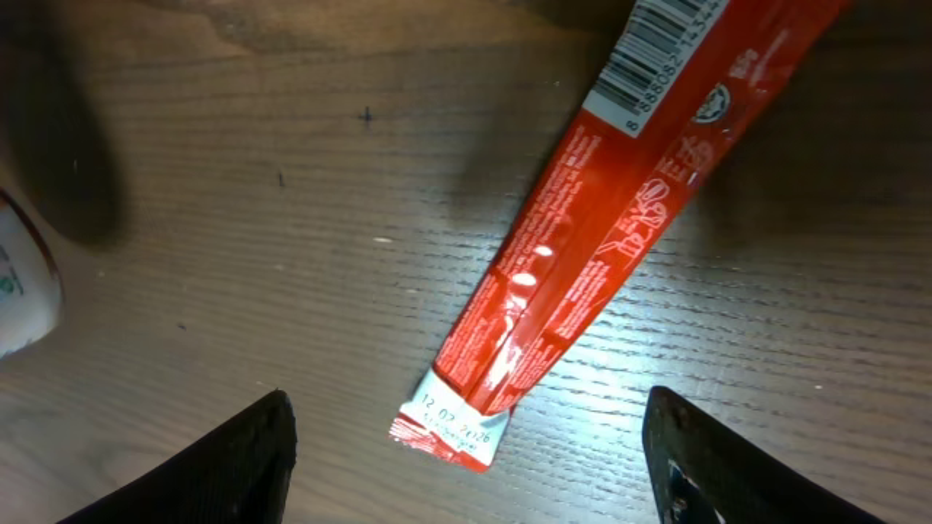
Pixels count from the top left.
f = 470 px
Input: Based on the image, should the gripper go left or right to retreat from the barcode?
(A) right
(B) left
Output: (B)
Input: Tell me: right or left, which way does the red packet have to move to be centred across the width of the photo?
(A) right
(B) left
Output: (B)
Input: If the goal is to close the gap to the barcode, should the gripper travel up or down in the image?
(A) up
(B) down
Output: (A)
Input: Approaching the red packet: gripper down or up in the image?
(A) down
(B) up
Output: (B)
